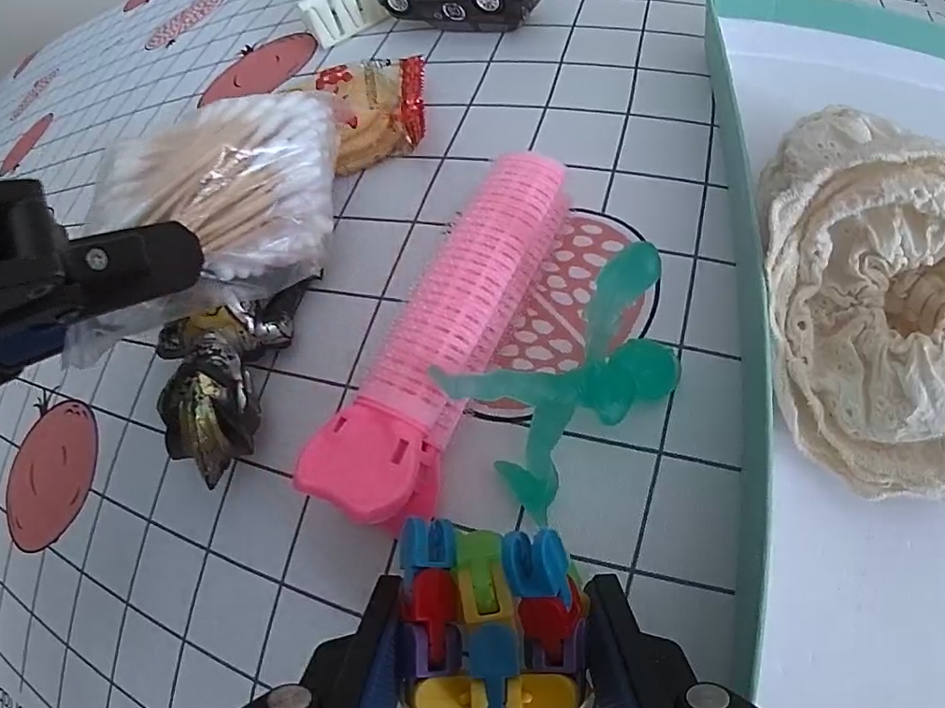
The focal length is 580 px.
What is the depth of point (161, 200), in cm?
12.6
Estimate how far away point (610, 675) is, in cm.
9.0
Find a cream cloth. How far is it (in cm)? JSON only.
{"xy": [898, 256], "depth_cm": 9.5}
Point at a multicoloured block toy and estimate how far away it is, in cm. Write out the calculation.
Pixel: (493, 610)
Edge pixels: (401, 627), (585, 627)
Apparent span = 585 - 401 = 184 px
Physical span ≈ 3.4 cm
Depth = focal length * physical span / apparent span = 580 * 3.4 / 184 = 10.7 cm
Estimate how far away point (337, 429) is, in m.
0.128
